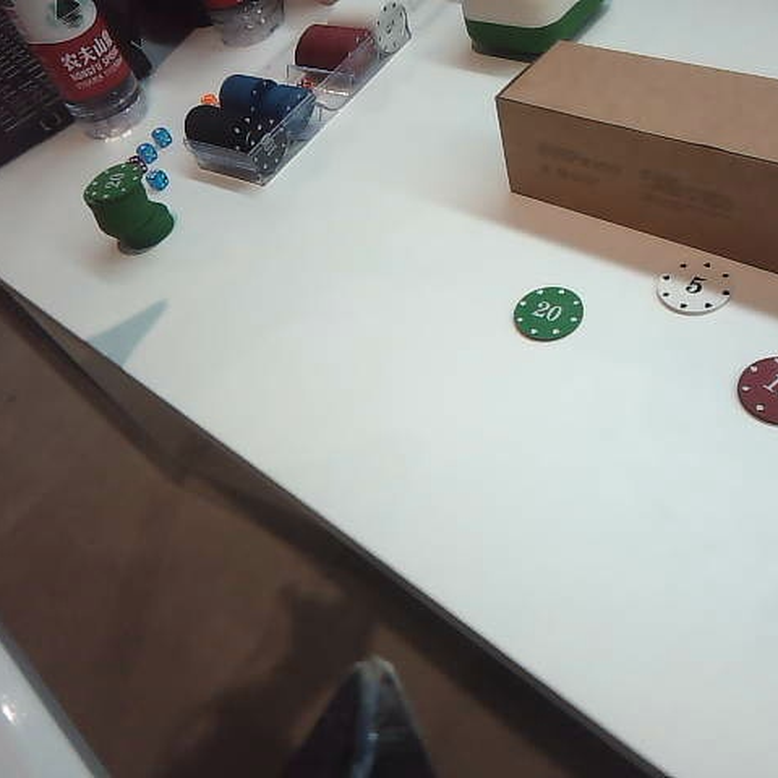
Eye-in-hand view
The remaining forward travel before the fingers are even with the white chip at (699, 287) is 307 mm.
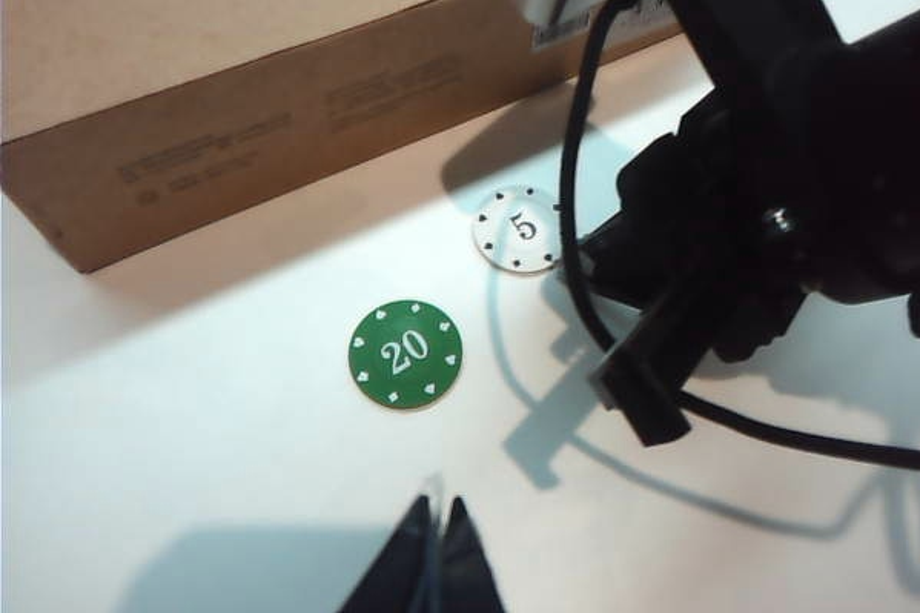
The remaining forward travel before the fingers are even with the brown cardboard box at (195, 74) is 137 mm.
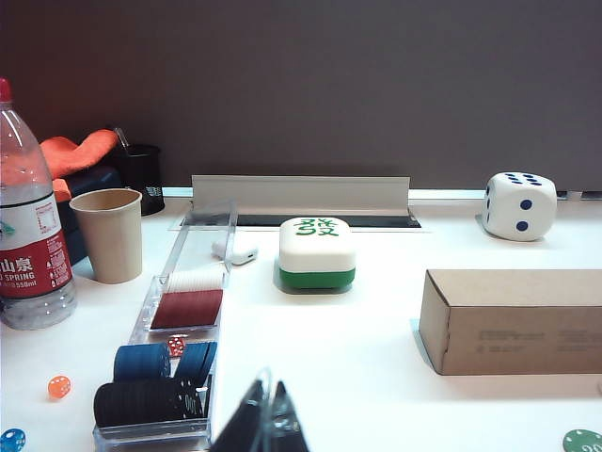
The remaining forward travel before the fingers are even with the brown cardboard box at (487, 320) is 201 mm.
